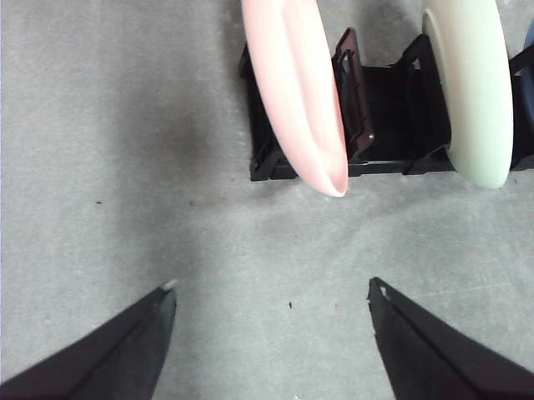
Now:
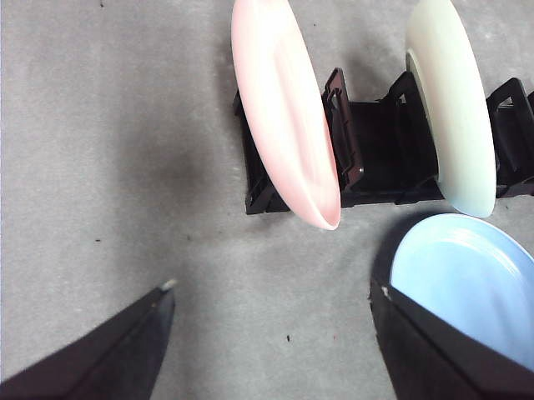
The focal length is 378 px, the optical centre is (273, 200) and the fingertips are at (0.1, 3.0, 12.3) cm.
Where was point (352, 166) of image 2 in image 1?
[361, 132]
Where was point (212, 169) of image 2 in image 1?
[216, 133]
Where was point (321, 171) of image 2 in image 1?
[329, 137]
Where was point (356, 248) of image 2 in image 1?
[362, 218]
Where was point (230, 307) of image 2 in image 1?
[233, 273]
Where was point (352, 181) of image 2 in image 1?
[361, 148]
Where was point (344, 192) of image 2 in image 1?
[351, 159]
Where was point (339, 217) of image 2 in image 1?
[346, 184]
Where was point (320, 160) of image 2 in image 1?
[328, 126]
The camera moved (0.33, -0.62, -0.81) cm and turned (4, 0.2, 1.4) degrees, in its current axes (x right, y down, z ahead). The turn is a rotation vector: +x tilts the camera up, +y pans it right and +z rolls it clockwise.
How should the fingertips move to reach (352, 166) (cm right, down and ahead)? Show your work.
Match in image 1: (361, 132)
Lens distortion: small
With the camera's turn undone = (361, 132) rotated by (-4, -0.2, -1.4) degrees = (357, 157)
Parallax in y = 157 - 166 = -9 px, too small to triangulate
Depth ~ 33.0 cm
Right of the camera = (x - centre x) * depth / focal length = (352 - 273) * 33.0 / 378 = 6.9 cm
Down from the camera = (y - centre y) * depth / focal length = (166 - 200) * 33.0 / 378 = -3.0 cm
Offset = (right, down, depth) - fingertips = (6.9, -3.0, 33.0) - (0.1, 3.0, 12.3) = (6.8, -6.0, 20.7) cm
Between the fingers? no
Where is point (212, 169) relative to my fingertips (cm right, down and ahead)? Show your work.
Match in image 1: (216, 133)
Lens distortion: small
With the camera's turn undone = (216, 133) rotated by (-4, -0.2, -1.4) degrees = (214, 161)
Parallax in y = 161 - 169 = -8 px, too small to triangulate
Depth ~ 36.1 cm
Right of the camera = (x - centre x) * depth / focal length = (212 - 273) * 36.1 / 378 = -5.8 cm
Down from the camera = (y - centre y) * depth / focal length = (169 - 200) * 36.1 / 378 = -3.0 cm
Offset = (right, down, depth) - fingertips = (-5.8, -3.0, 36.1) - (0.1, 3.0, 12.3) = (-5.9, -6.0, 23.8) cm
Between the fingers? no
